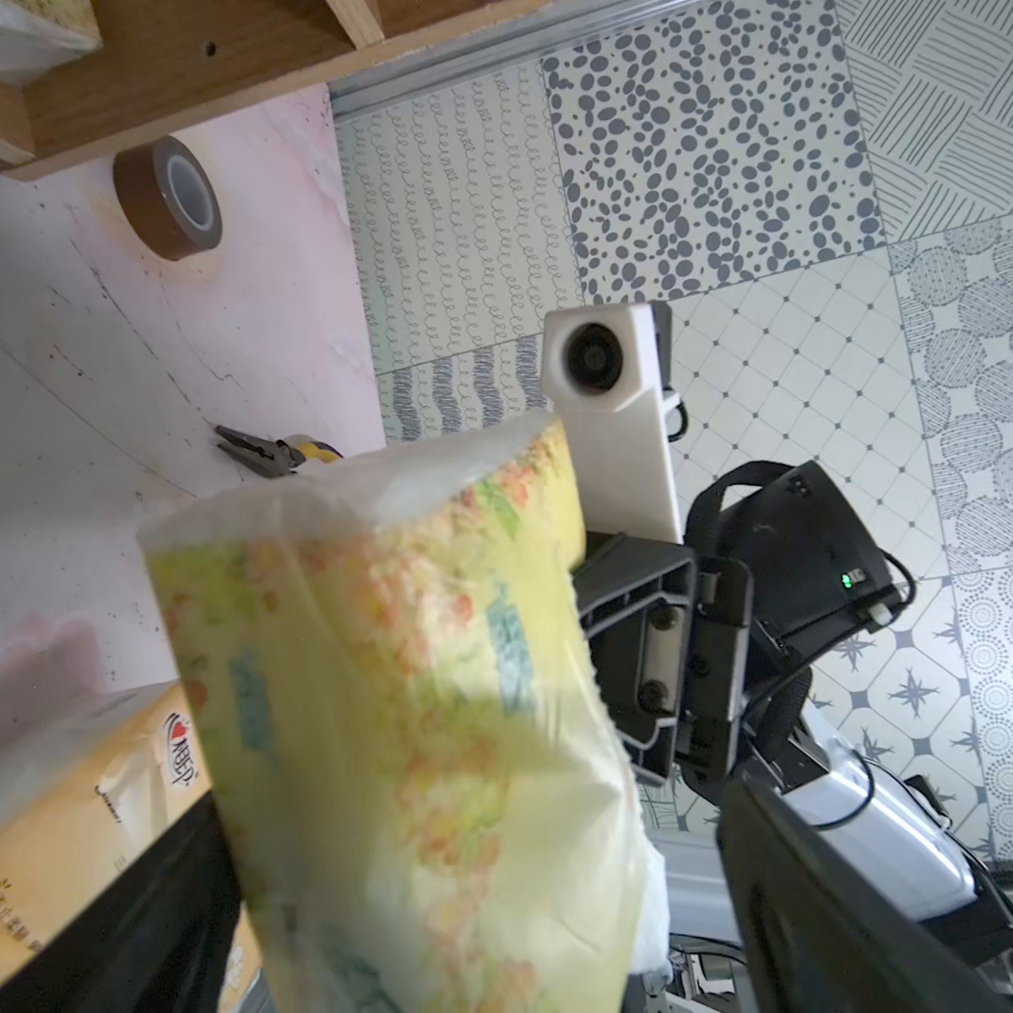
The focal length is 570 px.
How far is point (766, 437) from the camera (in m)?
0.670
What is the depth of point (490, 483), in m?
0.090
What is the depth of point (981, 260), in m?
0.625
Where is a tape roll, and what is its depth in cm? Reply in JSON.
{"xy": [169, 196], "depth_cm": 31.1}
